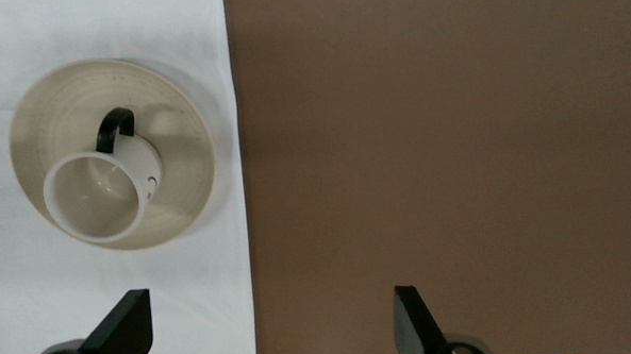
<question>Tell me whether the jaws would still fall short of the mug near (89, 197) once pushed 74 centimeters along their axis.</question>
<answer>no</answer>
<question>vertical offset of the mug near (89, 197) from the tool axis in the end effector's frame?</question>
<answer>down: 3.6 centimeters</answer>
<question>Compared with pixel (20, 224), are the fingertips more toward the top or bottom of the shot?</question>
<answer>bottom</answer>
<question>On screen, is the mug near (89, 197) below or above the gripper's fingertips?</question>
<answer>above</answer>
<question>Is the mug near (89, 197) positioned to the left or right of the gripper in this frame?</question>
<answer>left</answer>
